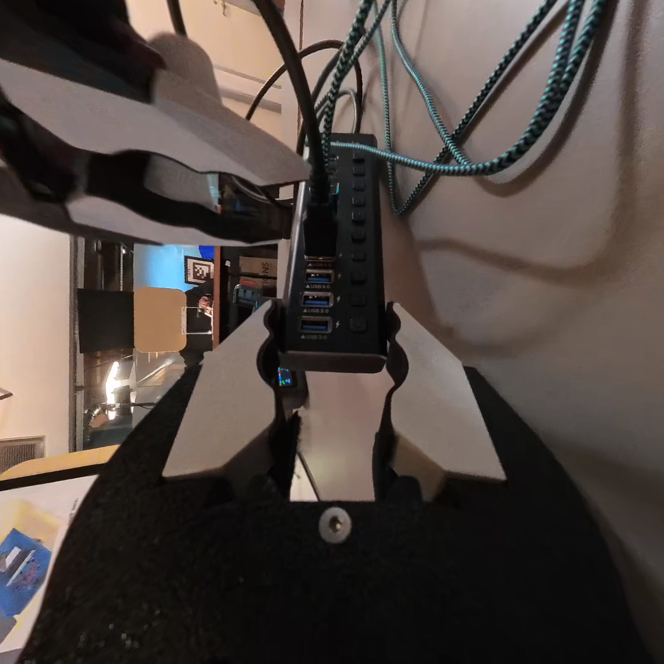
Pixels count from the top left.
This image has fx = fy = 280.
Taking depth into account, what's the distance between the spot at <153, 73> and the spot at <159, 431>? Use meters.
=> 0.110 m.
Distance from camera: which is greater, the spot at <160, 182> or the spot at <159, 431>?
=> The spot at <160, 182>.
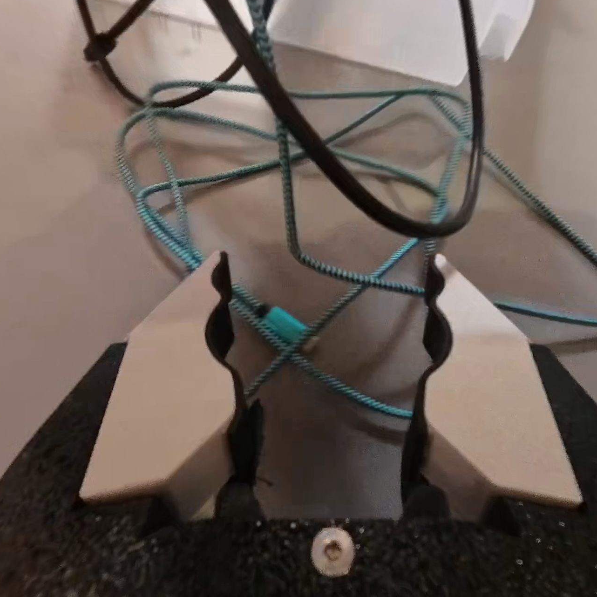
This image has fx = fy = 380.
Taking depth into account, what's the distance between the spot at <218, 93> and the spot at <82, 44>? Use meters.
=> 0.094 m.
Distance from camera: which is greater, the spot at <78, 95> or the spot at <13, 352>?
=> The spot at <78, 95>.
